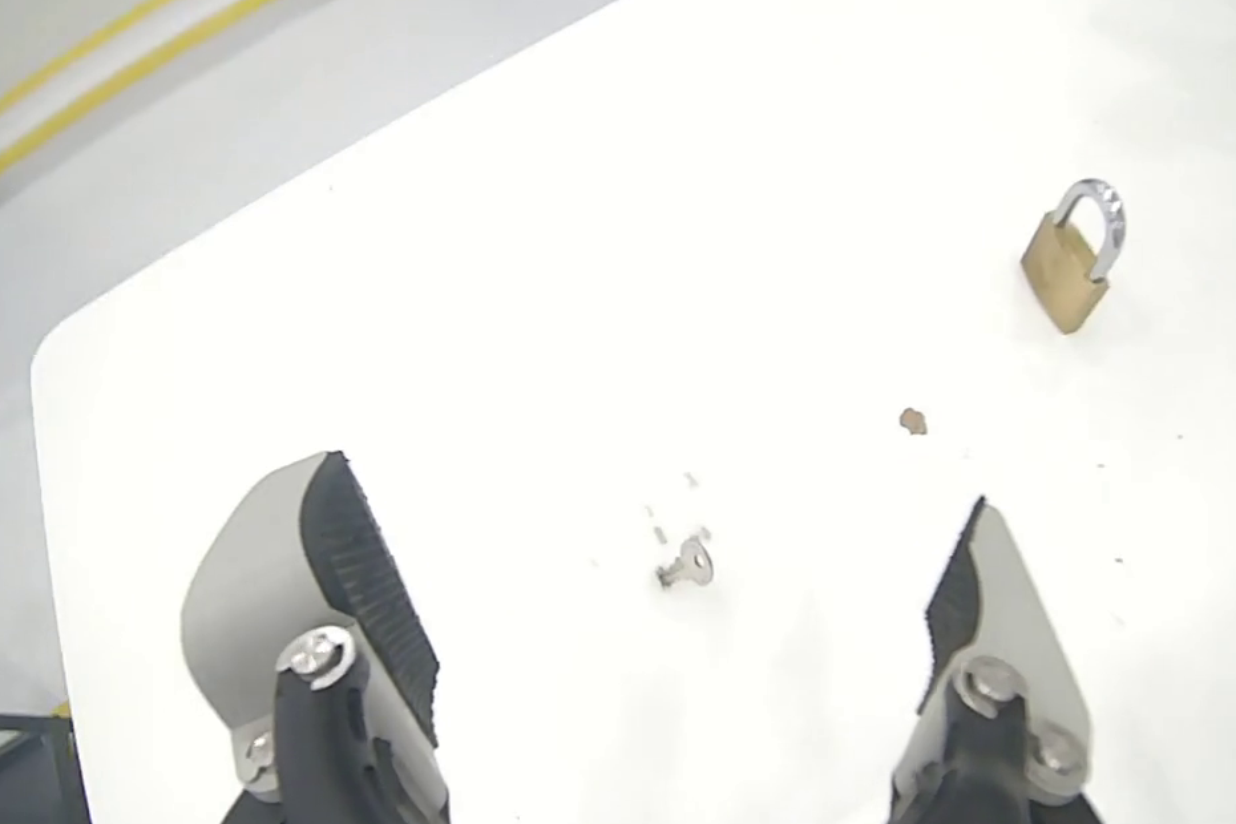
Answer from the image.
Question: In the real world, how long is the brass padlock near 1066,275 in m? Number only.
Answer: 0.058

